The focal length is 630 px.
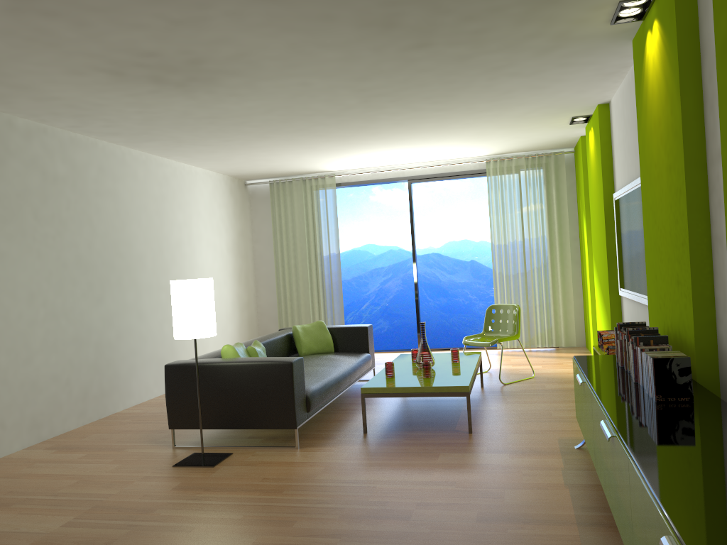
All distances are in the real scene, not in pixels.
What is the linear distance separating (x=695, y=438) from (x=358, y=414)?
11.3 ft

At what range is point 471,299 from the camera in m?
14.8

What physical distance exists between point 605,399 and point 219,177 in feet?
21.9

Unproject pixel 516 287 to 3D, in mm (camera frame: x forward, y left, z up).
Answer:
(8447, -2053, -195)

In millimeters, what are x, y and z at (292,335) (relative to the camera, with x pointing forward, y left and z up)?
(6616, 750, -660)

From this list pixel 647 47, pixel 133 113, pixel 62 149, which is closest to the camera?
pixel 647 47

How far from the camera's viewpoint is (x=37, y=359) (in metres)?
5.12

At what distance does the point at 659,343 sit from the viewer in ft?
10.4

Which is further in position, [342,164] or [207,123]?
[342,164]

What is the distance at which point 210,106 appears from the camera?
201 inches

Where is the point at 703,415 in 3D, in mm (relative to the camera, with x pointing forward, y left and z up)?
(2498, -1348, -568)

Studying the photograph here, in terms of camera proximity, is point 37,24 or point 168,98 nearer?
point 37,24

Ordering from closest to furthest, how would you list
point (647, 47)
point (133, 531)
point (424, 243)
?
point (133, 531) → point (647, 47) → point (424, 243)

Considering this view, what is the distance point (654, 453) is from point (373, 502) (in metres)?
1.68

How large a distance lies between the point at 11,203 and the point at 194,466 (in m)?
2.59

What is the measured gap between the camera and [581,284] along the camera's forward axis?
27.4 feet

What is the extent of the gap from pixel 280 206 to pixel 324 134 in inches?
115

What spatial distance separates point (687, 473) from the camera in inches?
73.7

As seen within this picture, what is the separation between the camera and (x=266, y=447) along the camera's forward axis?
177 inches

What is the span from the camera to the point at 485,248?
48.3ft

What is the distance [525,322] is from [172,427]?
17.1 ft

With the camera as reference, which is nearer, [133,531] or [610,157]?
[133,531]

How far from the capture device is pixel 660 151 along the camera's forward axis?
141 inches
